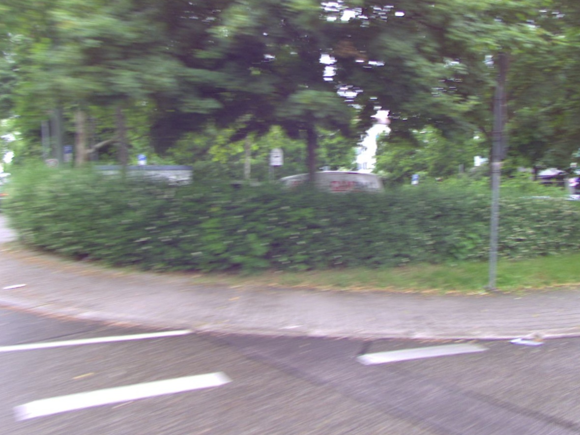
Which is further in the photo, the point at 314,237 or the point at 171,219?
the point at 314,237

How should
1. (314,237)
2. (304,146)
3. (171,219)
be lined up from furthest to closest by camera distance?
(304,146) → (314,237) → (171,219)

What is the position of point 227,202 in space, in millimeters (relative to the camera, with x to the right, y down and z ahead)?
(-995, -232, 7667)

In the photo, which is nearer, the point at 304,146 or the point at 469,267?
the point at 469,267

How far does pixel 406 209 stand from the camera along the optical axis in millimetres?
9152

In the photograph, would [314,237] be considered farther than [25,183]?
No

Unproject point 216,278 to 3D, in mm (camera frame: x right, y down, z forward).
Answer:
(-1188, 940, 7839)

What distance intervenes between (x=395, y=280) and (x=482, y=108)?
4.83 metres

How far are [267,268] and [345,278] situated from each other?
51.9 inches

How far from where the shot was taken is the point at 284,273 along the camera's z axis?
27.5 feet

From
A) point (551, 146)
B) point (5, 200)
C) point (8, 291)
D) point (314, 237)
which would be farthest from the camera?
point (551, 146)

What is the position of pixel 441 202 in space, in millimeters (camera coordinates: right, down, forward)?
(2857, -270, 9384)

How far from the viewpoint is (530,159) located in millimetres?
13753

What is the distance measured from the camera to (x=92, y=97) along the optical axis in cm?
593

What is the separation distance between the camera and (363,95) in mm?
7192

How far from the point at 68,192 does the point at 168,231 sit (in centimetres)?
219

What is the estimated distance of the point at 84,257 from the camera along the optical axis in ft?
30.2

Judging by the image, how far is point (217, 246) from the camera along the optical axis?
310 inches

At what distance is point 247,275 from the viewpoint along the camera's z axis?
7.98 metres

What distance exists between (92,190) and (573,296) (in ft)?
26.2

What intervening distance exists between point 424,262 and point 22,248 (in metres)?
8.46

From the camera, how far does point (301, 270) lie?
8399mm

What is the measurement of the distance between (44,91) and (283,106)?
3322 mm
